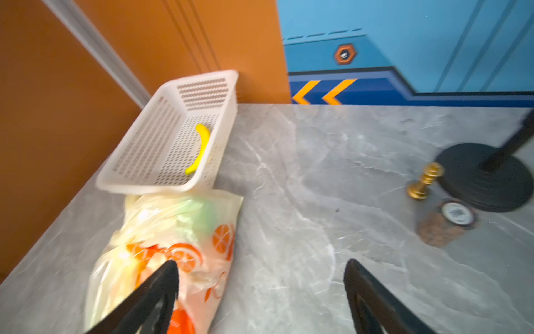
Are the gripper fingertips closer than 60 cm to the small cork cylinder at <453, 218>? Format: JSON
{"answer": true}

